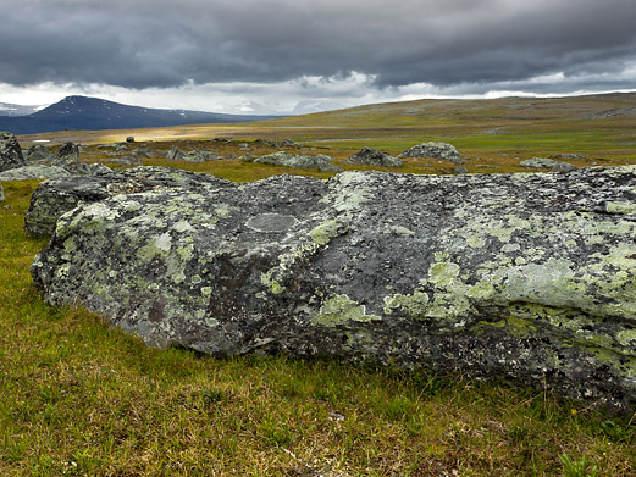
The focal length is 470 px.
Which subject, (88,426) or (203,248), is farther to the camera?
(203,248)

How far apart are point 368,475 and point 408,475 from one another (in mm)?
504

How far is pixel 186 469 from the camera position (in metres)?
6.18

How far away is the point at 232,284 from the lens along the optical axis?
928 cm

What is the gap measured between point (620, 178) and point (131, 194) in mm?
11469

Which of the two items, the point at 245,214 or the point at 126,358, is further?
the point at 245,214

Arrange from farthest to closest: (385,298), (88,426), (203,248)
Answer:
1. (203,248)
2. (385,298)
3. (88,426)

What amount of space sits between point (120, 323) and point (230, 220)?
3.19 metres

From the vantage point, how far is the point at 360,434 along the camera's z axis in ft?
23.0

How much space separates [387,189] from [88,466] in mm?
7664

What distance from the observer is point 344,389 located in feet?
26.0

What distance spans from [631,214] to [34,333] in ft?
37.1

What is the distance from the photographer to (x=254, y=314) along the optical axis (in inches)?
352

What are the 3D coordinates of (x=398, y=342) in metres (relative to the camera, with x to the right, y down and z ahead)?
(1.33, 1.72, 8.31)

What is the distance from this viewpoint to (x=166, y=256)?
33.1 ft

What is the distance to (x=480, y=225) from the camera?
915 cm

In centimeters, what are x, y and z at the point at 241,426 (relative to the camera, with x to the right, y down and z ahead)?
(-113, 265, 699)

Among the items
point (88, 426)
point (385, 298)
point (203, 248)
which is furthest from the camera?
point (203, 248)

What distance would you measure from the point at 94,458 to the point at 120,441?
439 millimetres

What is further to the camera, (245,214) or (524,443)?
(245,214)

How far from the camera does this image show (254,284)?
9.14 meters

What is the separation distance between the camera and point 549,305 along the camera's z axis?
769cm

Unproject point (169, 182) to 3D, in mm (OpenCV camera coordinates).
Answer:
(-7582, -2881, 23334)
